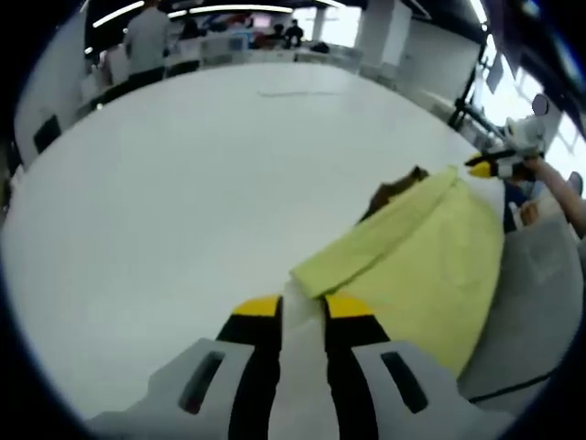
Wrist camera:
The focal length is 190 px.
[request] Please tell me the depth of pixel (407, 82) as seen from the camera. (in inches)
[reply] Depth: 123.2 in.
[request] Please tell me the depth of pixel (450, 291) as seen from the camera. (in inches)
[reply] Depth: 5.4 in.
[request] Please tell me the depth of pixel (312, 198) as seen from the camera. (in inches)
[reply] Depth: 8.1 in.
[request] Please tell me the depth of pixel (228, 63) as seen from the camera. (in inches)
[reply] Depth: 51.4 in.
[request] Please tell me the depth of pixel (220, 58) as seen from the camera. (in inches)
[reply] Depth: 48.7 in.
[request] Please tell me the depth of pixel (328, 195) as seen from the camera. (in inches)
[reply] Depth: 8.3 in.
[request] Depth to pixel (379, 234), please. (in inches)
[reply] Close to 6.7 in.
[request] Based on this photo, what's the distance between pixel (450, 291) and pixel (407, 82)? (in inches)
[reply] Close to 191.2 in.
